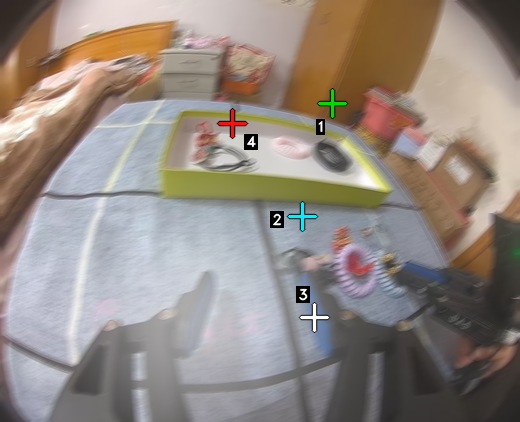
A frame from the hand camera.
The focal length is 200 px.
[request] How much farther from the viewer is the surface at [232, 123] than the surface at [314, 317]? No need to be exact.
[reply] 18 centimetres
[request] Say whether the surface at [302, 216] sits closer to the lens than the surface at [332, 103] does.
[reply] yes
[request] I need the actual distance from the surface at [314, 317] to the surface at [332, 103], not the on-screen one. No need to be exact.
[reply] 117 centimetres
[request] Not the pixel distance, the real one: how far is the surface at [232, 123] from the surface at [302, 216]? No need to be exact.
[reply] 18 centimetres
